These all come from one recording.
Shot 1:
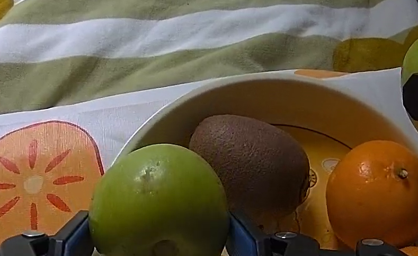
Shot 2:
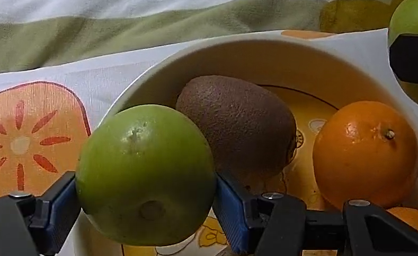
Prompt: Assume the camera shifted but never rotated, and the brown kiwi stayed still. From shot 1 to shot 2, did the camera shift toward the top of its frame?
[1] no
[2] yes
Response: 1

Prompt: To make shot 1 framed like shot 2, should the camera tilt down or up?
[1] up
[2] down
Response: 2

